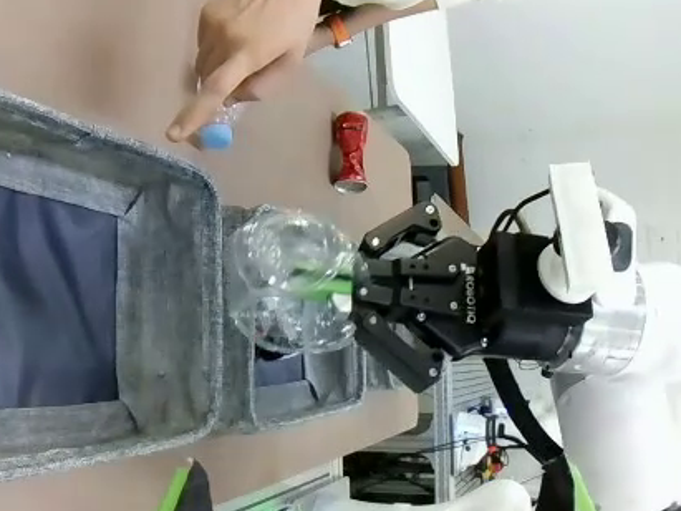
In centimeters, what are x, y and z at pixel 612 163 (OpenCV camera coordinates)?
(175.9, -63.1, 362.7)

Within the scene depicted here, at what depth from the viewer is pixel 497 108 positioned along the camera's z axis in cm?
385.4

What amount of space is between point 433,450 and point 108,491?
5.735 ft

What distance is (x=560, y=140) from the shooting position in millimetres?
3813

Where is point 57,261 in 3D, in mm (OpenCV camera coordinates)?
(-222, 1, 437)

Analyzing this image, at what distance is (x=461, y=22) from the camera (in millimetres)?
3089

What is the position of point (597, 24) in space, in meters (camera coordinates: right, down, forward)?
(1.349, -1.258, 2.852)

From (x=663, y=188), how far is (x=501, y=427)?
224.8 centimetres

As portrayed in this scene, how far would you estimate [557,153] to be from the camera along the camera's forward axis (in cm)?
380.3

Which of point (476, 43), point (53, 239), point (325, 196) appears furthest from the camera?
point (476, 43)

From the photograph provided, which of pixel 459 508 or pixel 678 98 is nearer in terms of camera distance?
pixel 459 508

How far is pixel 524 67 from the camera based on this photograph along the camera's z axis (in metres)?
3.377

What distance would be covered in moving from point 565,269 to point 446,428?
184.3cm

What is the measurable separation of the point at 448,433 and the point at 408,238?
178.9cm

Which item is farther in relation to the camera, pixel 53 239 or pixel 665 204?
pixel 665 204

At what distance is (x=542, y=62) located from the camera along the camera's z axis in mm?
3296

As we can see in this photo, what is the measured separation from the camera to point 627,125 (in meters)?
3.625

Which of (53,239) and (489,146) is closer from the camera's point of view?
(53,239)

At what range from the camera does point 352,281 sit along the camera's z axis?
0.366 meters

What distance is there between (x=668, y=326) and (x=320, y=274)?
24.0cm

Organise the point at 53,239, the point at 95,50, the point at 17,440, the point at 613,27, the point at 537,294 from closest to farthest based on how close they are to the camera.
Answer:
1. the point at 537,294
2. the point at 17,440
3. the point at 53,239
4. the point at 95,50
5. the point at 613,27

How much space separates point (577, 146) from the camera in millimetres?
3745

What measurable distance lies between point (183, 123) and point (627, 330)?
1.116 feet
